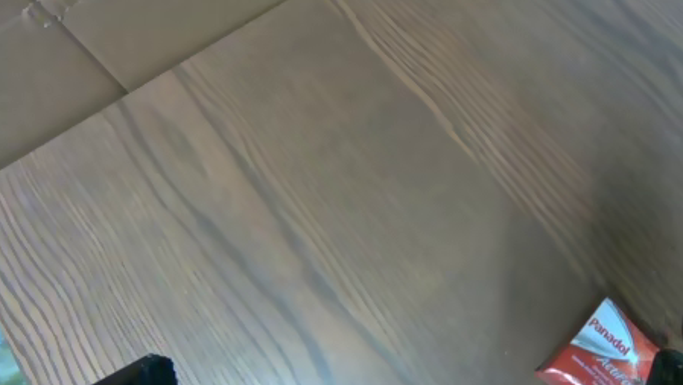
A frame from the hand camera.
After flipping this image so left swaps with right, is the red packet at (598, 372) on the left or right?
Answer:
Left
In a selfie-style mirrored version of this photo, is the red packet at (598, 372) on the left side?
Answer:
Yes
